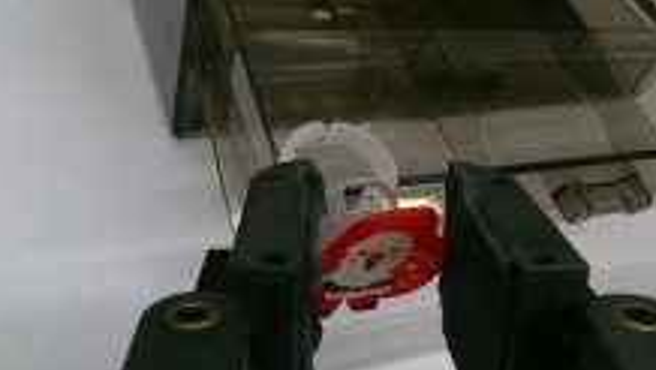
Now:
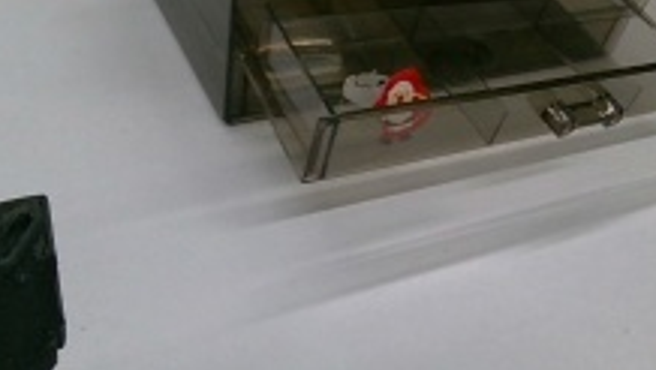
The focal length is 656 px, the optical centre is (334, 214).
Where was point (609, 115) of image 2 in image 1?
[634, 204]
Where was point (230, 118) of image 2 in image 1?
[179, 131]
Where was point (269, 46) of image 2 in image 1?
[228, 65]
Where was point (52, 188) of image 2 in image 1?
out of view
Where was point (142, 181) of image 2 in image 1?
[57, 204]
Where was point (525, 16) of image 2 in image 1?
[553, 49]
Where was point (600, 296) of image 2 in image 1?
out of view
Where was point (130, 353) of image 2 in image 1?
out of view
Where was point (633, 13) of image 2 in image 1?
out of view
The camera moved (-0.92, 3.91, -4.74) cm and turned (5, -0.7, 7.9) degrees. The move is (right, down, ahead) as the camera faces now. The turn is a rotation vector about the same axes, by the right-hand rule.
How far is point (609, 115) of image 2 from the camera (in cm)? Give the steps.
Same point in image 1: (634, 204)
Lens distortion: small
Corrected for the turn = (634, 204) rotated by (-5, 0.7, -7.9) degrees = (643, 219)
Disparity in y = 219 - 115 = 104 px
Pixels from centre = 219 - 214 = 5 px
Depth = (focal length · move down - pixels from centre · move ahead) / disparity = (656 · 3.91 - 5 · (-4.74)) / 104 = (2564.96 - (-23.7)) / 104 = 2588.66 / 104 = 24.9 cm
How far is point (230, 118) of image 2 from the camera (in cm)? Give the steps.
Same point in image 1: (179, 131)
Lens distortion: small
Corrected for the turn = (179, 131) rotated by (-5, 0.7, -7.9) degrees = (182, 210)
Disparity in y = 210 - 118 = 92 px
Pixels from centre = 210 - 214 = -4 px
Depth = (focal length · move down - pixels from centre · move ahead) / disparity = (656 · 3.91 - (-4) · (-4.74)) / 92 = (2564.96 - 18.96) / 92 = 2546 / 92 = 27.7 cm
